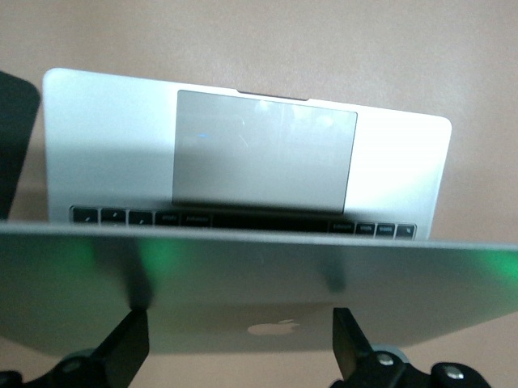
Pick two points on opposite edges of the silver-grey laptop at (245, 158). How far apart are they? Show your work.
True size ≈ 30.4 cm
Endpoints: (46, 144), (441, 172)
Size in the image = √((441 - 46)² + (172 - 144)²) = 396 px
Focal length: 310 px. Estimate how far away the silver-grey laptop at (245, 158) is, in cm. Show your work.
Distance = focal length × true size / size in the image = 310 × 30.4 / 396 = 23.8 cm
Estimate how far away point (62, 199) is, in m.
0.22
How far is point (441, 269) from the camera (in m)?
0.14
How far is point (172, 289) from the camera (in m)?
0.13
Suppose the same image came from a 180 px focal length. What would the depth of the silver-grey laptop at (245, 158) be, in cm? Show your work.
Distance = focal length × true size / size in the image = 180 × 30.4 / 396 = 13.8 cm
